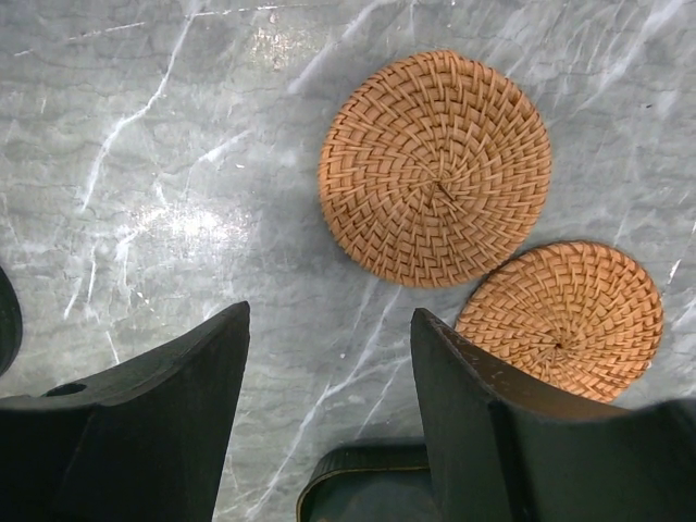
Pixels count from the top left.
| pixel [660, 231] range from camera (millimetres) | 199 |
| distance camera to pixel [320, 427] (millimetres) | 235 |
| pixel [284, 29] observed depth (millimetres) | 160 |
| depth of pixel [642, 291] (millimetres) | 205 |
